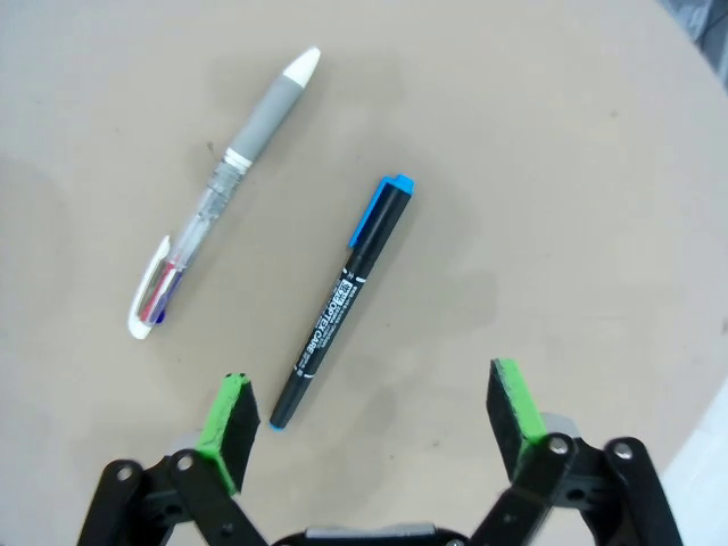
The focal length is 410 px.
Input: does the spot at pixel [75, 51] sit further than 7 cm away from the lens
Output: Yes.
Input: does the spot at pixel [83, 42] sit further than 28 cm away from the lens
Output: No.
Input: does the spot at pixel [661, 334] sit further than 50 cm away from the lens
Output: No.
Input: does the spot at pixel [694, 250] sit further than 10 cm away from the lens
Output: Yes.
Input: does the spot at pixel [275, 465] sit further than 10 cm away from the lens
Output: Yes.
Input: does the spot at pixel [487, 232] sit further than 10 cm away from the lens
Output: Yes.
